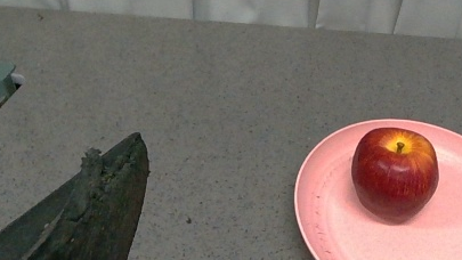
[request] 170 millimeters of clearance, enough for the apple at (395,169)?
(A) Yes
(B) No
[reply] A
